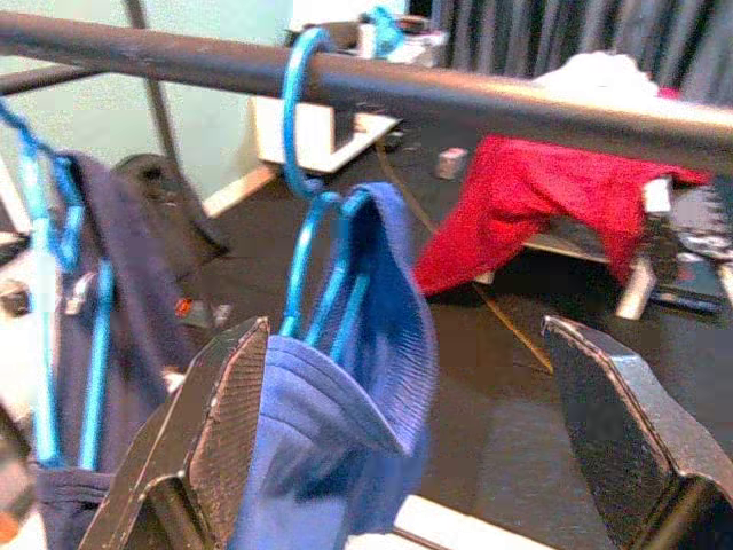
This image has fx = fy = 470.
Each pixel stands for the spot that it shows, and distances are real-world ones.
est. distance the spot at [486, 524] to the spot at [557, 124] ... 36.1 in
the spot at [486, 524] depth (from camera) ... 34.6 in
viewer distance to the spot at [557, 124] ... 6.1 in
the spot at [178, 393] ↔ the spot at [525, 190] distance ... 46.0 in
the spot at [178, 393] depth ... 3.1 in
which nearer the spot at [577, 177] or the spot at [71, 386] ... the spot at [71, 386]
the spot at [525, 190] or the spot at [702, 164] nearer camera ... the spot at [702, 164]
